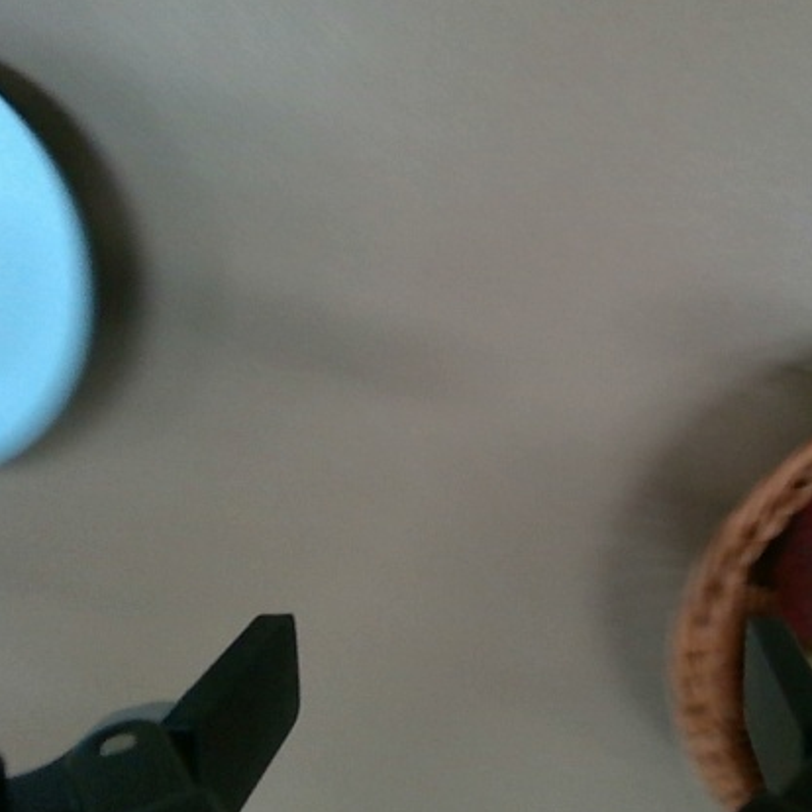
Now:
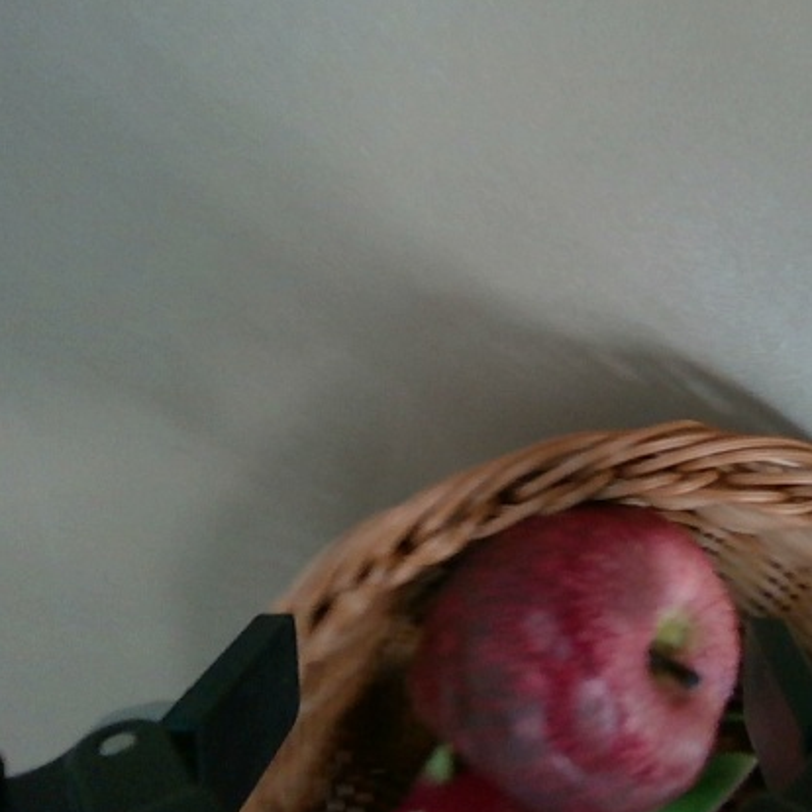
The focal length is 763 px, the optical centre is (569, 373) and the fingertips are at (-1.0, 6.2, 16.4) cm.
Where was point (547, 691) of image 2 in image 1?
out of view
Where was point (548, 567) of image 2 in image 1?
out of view
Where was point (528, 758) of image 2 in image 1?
out of view
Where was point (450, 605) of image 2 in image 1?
[790, 558]
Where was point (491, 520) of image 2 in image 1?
[795, 500]
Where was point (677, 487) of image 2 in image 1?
out of view
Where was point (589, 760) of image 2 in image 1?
out of view
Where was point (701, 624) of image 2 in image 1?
out of view
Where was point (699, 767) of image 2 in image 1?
out of view
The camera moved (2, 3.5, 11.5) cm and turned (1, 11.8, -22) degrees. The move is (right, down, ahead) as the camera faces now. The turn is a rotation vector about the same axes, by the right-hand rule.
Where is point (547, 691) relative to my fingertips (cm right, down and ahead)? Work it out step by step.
In image 1: out of view, so can't triangulate
Estimated depth: about 16.5 cm
Right of the camera = (x - centre x) * depth / focal length = (547 - 569) * 16.5 / 763 = -0.5 cm
Down from the camera = (y - centre y) * depth / focal length = (691 - 373) * 16.5 / 763 = 6.9 cm
From the fingertips = (right, down, depth) - fingertips = (-0.5, 6.9, 16.5) - (-1.0, 6.2, 16.4) = (0.5, 0.7, 0.1) cm
Between the fingers? yes
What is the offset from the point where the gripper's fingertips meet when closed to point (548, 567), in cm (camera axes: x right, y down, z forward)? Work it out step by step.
In image 1: out of view, so can't triangulate
Estimated depth: about 17.4 cm
Right of the camera = (x - centre x) * depth / focal length = (548 - 569) * 17.4 / 763 = -0.5 cm
Down from the camera = (y - centre y) * depth / focal length = (567 - 373) * 17.4 / 763 = 4.4 cm
From the fingertips = (right, down, depth) - fingertips = (-0.5, 4.4, 17.4) - (-1.0, 6.2, 16.4) = (0.5, -1.8, 1.0) cm
Between the fingers? maybe
